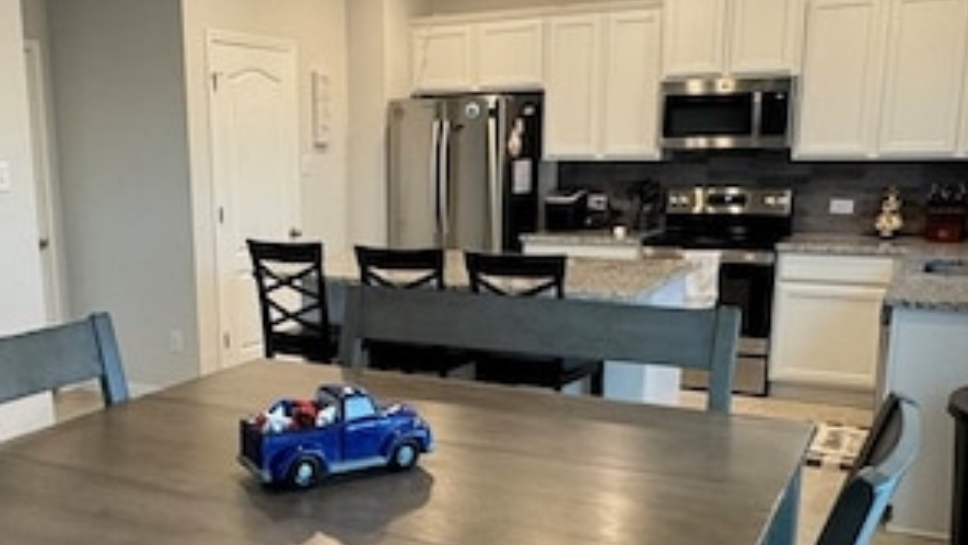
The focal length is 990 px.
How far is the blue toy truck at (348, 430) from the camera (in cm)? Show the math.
Opposite edges: (238, 459), (431, 426)
Real span ~ 30.4 cm
Apparent span = sqrt((431 - 238)**2 + (459 - 426)**2) = 196 px
Depth = focal length * real span / apparent span = 990 * 30.4 / 196 = 153.6 cm
